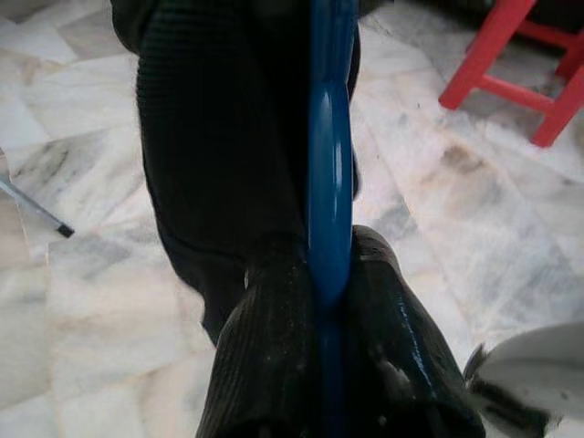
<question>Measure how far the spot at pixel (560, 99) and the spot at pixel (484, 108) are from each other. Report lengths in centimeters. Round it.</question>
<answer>around 21cm</answer>
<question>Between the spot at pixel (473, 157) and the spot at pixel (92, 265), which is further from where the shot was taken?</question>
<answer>the spot at pixel (473, 157)</answer>
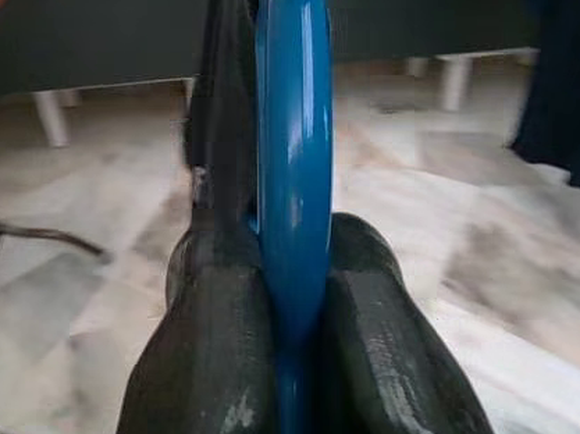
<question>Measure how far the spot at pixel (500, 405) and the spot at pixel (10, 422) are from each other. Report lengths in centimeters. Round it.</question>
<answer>around 77cm</answer>
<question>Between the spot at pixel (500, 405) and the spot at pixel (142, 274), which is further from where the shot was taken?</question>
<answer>the spot at pixel (142, 274)</answer>
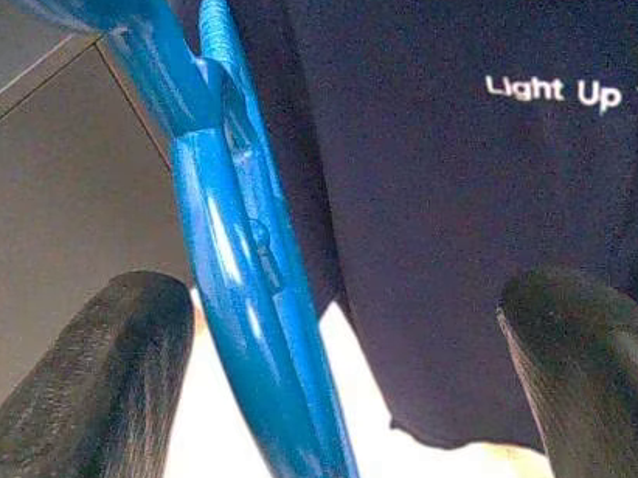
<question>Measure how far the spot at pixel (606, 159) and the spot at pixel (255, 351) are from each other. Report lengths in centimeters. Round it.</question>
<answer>around 24cm</answer>
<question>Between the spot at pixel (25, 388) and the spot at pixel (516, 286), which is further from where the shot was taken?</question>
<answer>the spot at pixel (516, 286)</answer>
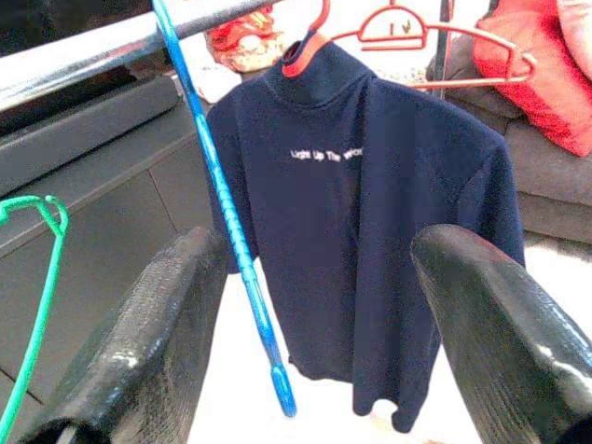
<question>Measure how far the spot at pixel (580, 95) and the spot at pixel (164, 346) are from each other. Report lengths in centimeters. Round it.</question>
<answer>around 103cm</answer>
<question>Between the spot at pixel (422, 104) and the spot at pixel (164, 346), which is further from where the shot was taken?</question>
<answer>the spot at pixel (422, 104)</answer>
